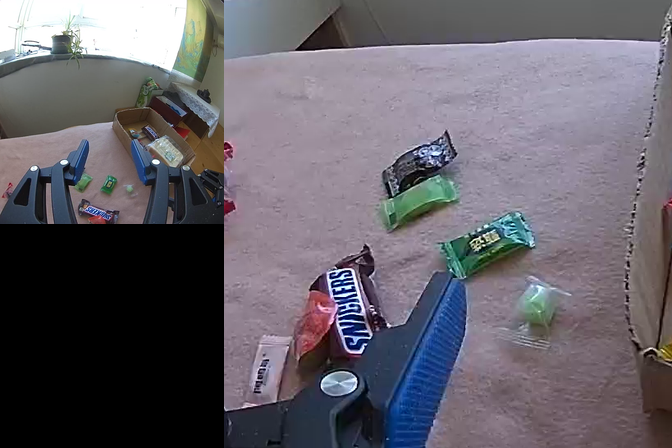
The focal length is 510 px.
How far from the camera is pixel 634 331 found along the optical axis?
5.68 inches

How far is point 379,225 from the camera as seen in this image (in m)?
0.303

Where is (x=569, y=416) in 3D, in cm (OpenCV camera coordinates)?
(4.5, 7.9, 19.2)

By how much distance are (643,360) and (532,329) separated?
0.089 m

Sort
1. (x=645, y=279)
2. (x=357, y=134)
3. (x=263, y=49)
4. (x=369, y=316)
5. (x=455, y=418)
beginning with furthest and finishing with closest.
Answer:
(x=263, y=49) > (x=357, y=134) > (x=369, y=316) > (x=455, y=418) > (x=645, y=279)

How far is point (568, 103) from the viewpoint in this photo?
12.52 inches

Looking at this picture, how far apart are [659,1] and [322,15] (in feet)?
1.992

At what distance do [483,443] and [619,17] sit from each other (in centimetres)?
70.6

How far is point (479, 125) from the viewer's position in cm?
33.2

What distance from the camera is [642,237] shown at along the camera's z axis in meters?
0.174

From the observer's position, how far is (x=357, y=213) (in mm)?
315

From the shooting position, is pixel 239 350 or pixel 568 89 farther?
pixel 568 89

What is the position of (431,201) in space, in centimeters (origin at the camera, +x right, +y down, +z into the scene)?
(-1.0, -1.3, 29.4)

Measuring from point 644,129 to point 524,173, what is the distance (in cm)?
7.9

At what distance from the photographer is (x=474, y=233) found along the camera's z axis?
265 mm

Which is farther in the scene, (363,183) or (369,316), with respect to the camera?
(363,183)

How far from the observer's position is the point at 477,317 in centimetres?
24.0

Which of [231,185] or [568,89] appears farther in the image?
[231,185]

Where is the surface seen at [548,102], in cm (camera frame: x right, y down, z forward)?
(6.6, -8.0, 32.5)

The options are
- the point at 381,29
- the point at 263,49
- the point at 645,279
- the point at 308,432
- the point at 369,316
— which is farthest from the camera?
the point at 381,29

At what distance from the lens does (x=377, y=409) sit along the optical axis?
0.080 m

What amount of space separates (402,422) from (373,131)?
305 millimetres
